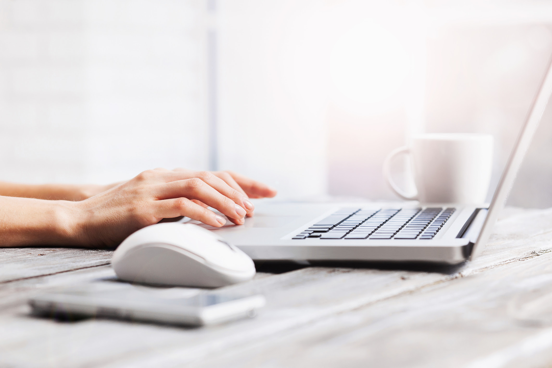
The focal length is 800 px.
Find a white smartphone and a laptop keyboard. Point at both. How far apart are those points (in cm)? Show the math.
White smartphone: pixel (148, 304), depth ~ 45.9 cm
Laptop keyboard: pixel (380, 223), depth ~ 64.9 cm
Gap across the image ~ 16.3 cm
Depth gap = 64.9 - 45.9 = 19.0 cm
Total distance = sqrt(gap across the image**2 + depth gap**2) = sqrt(16.3**2 + 19.0**2) = 25.0 cm
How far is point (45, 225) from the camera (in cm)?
67.0
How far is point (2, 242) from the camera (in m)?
0.685
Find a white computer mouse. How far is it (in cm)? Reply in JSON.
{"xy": [181, 258], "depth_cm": 51.6}
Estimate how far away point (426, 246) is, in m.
0.550
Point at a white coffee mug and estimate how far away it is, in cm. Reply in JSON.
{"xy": [447, 167], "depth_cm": 83.7}
